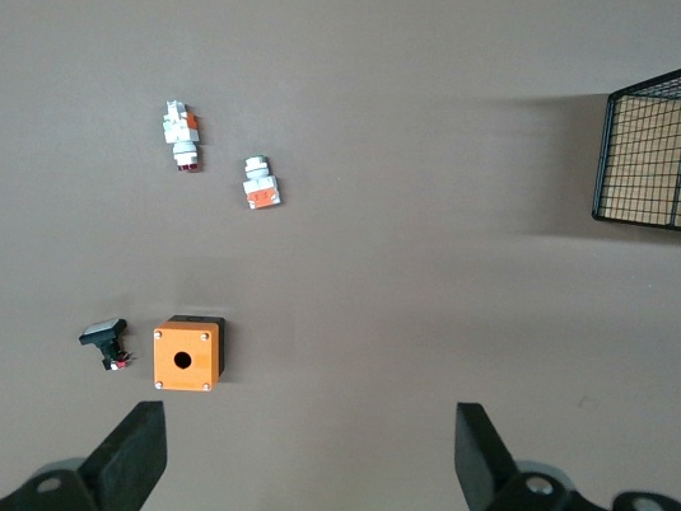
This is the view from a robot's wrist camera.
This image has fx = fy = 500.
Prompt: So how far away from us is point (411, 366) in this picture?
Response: 25.9in

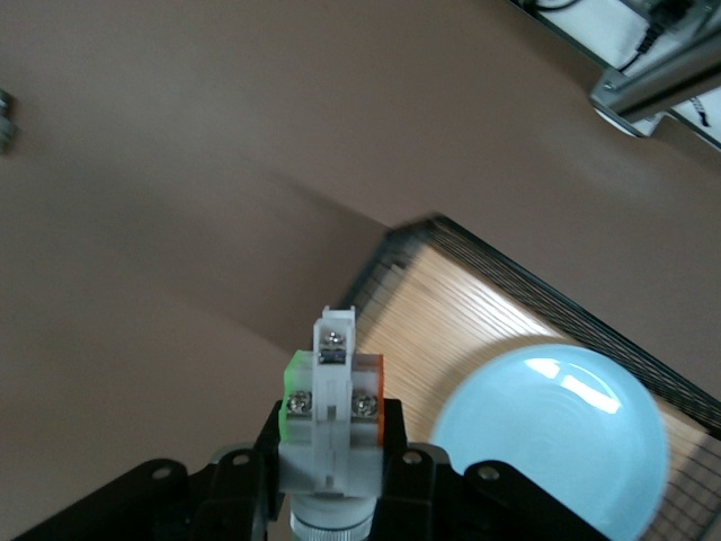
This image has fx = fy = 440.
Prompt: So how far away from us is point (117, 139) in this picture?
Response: 18.6in

